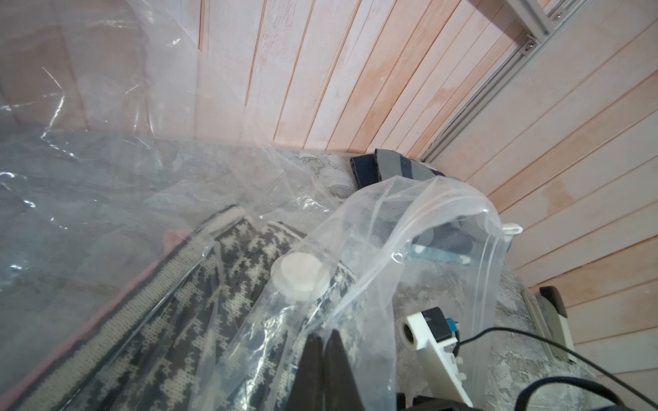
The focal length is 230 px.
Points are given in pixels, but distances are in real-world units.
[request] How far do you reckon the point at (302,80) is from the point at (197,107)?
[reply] 17.7 cm
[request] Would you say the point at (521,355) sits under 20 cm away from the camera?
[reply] No
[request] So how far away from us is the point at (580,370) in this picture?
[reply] 45.9 cm
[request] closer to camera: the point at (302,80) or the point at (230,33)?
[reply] The point at (230,33)
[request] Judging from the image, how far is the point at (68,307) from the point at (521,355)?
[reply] 64.3 cm
